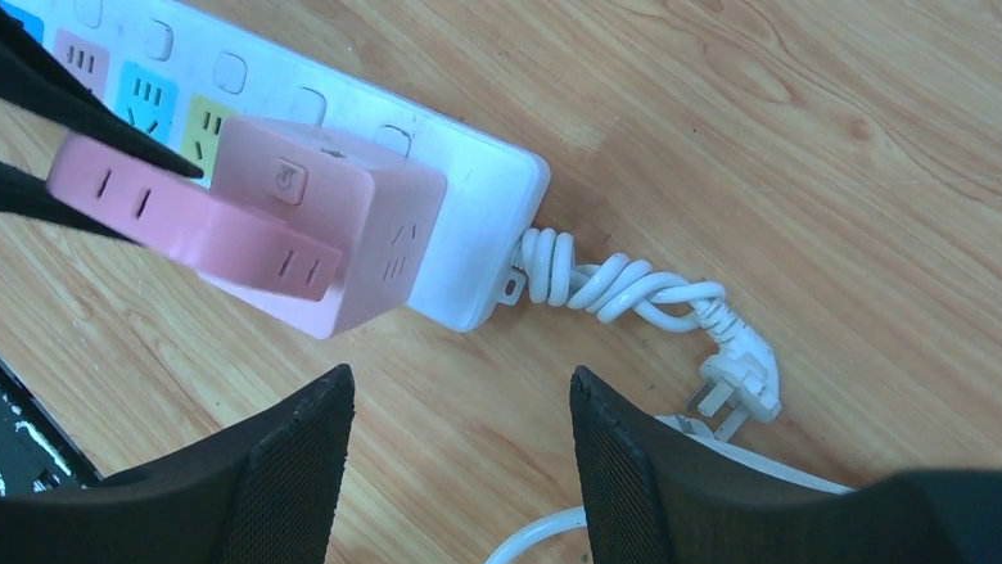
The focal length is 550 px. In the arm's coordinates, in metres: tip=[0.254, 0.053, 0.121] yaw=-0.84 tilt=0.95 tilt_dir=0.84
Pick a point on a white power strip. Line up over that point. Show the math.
White power strip: at (165, 44)
Where the gripper would land: (505, 364)
Error right in the picture ≈ -0.147 m
Error up in the picture ≈ 0.141 m
Picture right, in the arm's axes = (cos(yaw), sin(yaw)) = (cos(-0.84), sin(-0.84)) = (0.667, -0.745)
Picture up, in the arm's axes = (-sin(yaw), cos(yaw)) = (0.745, 0.667)
Move = error right · picture right + error up · picture up = -0.147 · (0.667, -0.745) + 0.141 · (0.745, 0.667) = (0.007, 0.204) m
New position = tip + move = (0.254, 0.053) + (0.007, 0.204) = (0.261, 0.257) m
Distance to move = √(0.007² + 0.204²) = 0.204 m
Lined up before moving (within 0.02 m)? 0.204 ≥ 0.02, so no
